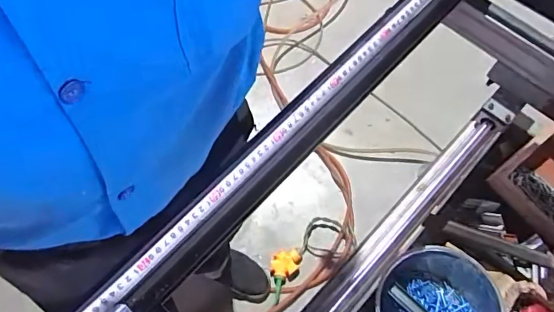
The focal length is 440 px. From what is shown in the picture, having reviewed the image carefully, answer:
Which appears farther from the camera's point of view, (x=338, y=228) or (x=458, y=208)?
(x=338, y=228)

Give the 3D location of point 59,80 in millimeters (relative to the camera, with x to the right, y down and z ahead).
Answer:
(-116, -39, 232)

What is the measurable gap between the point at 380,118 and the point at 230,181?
4.018ft

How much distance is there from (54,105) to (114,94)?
35 mm

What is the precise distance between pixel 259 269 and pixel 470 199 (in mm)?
713

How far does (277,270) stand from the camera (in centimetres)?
138.1

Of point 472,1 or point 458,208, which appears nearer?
point 472,1

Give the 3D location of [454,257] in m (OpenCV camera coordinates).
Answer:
(0.335, 0.195, 0.829)

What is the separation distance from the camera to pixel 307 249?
141.6cm

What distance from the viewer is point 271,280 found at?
4.486 feet

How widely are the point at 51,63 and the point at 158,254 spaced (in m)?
0.268

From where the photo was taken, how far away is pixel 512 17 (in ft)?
2.263

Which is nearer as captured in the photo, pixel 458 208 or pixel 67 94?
pixel 67 94

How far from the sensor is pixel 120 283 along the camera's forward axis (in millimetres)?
425

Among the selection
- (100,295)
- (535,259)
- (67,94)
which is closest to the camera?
(67,94)

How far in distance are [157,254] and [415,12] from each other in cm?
45.2

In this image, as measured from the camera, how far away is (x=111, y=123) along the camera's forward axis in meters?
0.277

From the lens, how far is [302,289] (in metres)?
1.365

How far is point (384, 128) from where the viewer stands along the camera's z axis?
160.3 cm

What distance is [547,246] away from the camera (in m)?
0.807

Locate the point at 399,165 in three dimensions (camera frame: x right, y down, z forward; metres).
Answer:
(0.426, 0.035, 1.537)

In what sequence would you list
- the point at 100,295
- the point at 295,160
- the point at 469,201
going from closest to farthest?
the point at 100,295
the point at 295,160
the point at 469,201

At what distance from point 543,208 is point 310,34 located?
123.9 centimetres
